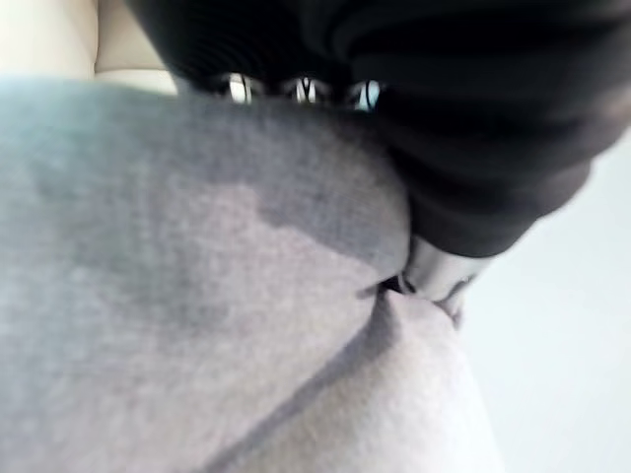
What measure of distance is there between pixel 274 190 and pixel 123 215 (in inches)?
1.22

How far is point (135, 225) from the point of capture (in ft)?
0.200

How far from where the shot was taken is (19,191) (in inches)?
2.14

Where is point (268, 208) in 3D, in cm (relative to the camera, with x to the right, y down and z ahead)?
(-1.3, -0.9, 7.0)

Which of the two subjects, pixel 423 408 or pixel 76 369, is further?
pixel 423 408

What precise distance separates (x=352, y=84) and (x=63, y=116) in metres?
0.059

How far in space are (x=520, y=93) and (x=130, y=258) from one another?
75mm

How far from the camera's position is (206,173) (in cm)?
6.5

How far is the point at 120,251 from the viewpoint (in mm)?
60

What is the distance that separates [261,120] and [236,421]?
68mm

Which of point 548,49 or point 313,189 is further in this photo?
point 313,189

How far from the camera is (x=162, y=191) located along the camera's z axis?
6.2cm

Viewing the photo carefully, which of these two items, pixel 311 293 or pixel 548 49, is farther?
pixel 311 293

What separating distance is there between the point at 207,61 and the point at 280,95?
16 millimetres

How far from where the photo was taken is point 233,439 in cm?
6.7

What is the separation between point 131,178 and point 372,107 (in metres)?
0.053

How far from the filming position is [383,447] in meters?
0.075

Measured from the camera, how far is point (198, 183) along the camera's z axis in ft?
0.211

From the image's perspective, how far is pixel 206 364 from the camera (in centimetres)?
6.4

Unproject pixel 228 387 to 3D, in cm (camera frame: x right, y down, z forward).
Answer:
(-2.1, 3.2, 6.7)

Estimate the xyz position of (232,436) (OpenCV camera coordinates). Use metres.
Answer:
(-0.020, 0.042, 0.066)
